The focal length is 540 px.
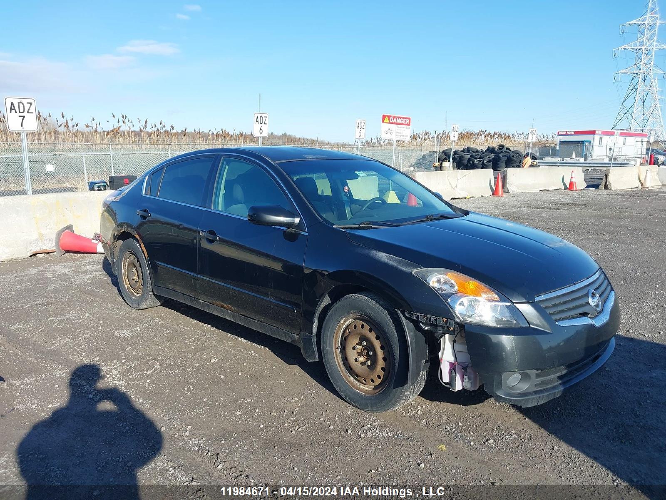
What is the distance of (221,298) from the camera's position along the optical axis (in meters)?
4.68

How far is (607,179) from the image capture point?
22.1 meters

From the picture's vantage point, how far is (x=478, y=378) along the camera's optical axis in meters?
3.32

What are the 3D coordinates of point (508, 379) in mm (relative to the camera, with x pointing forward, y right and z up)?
(3174, 1021, -754)

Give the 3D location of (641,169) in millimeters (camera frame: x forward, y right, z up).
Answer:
(23328, 13245, 3439)

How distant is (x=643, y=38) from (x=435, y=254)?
87.6 m

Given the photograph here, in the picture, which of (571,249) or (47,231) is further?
(47,231)

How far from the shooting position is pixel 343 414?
3678 millimetres

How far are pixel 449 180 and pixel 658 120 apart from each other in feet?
250

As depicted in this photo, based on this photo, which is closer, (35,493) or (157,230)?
(35,493)

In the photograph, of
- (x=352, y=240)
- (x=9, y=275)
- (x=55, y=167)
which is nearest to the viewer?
(x=352, y=240)

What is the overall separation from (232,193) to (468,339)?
251 cm

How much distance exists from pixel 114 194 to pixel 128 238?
73 centimetres

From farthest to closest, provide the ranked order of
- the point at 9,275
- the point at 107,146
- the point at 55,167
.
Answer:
the point at 107,146 > the point at 55,167 > the point at 9,275

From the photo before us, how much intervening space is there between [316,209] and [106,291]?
3.79 metres

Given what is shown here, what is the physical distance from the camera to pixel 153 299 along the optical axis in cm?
575

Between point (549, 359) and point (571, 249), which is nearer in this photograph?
point (549, 359)

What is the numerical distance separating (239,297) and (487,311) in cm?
211

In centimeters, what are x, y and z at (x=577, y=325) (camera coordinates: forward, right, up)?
(331, 148, -46)

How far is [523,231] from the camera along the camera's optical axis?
14.3 feet

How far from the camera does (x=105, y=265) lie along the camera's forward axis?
26.4 ft

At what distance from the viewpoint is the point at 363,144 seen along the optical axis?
39281 millimetres

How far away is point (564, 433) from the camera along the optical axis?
3.42 meters
